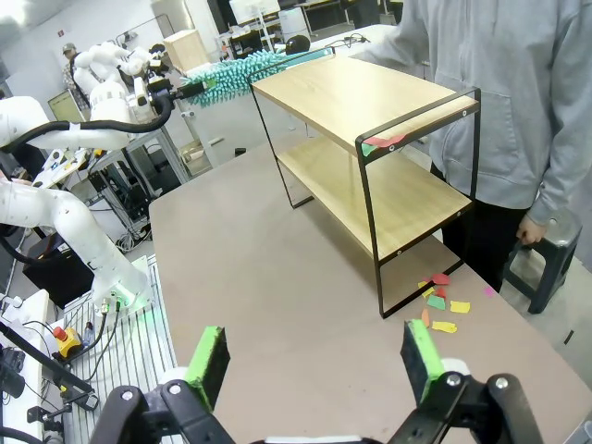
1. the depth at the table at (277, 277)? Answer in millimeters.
Around 715 millimeters.
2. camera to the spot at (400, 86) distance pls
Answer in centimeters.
Around 45.8 centimeters.
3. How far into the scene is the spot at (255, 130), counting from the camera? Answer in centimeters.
Around 324.6 centimeters.
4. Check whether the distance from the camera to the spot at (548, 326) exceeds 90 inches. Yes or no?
No.
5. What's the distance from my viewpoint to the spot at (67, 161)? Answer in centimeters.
Around 205.6 centimeters.
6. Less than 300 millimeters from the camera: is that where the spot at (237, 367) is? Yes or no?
No.
